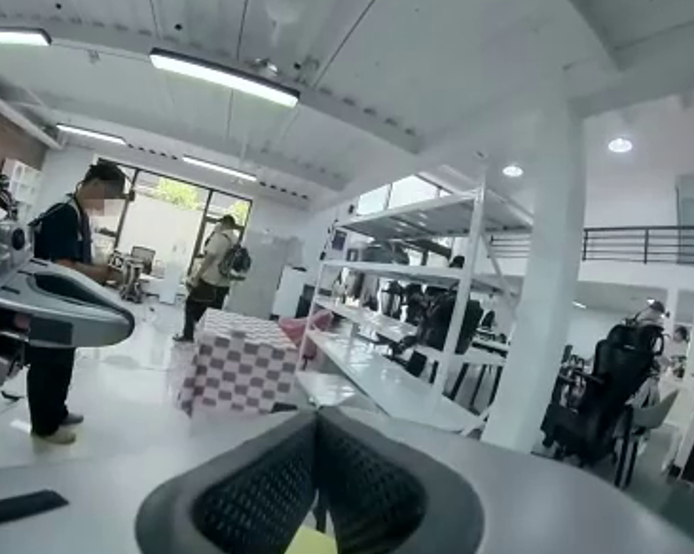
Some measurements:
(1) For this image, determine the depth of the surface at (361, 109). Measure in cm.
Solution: Maybe 249.9 cm.
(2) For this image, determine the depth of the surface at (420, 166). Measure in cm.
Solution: Maybe 293.5 cm.
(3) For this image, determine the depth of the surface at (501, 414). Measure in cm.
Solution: Maybe 143.8 cm.
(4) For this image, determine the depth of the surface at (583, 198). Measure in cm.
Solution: Maybe 141.6 cm.
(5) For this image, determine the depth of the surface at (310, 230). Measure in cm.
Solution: Maybe 532.2 cm.
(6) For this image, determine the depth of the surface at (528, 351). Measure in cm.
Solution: Maybe 140.4 cm.
